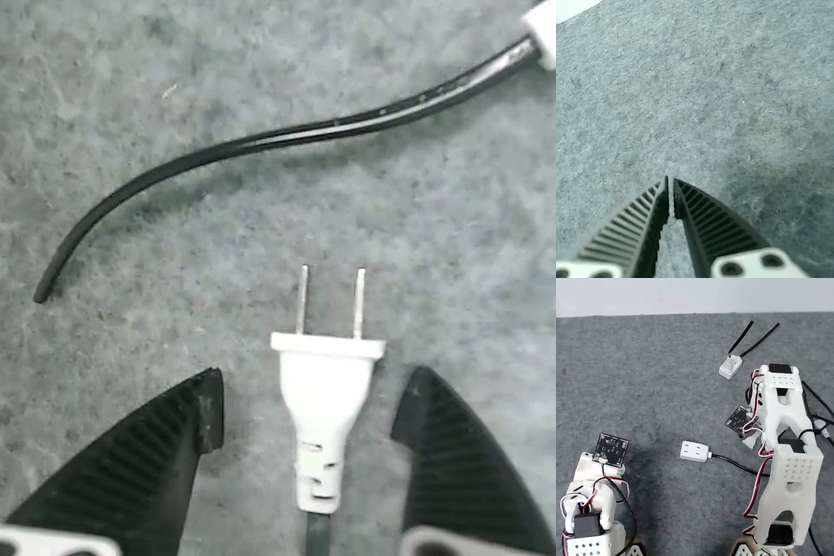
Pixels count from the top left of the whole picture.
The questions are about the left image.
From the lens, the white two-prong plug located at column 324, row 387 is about 11.7cm away.
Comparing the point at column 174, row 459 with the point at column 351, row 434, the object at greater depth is the point at column 351, row 434.
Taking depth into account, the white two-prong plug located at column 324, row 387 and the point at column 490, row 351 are 3.7cm apart.
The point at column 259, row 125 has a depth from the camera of 11.7cm.
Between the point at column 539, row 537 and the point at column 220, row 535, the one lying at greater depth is the point at column 220, row 535.
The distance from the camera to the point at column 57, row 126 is 12.7cm.
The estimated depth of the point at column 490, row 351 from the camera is 11.6cm.
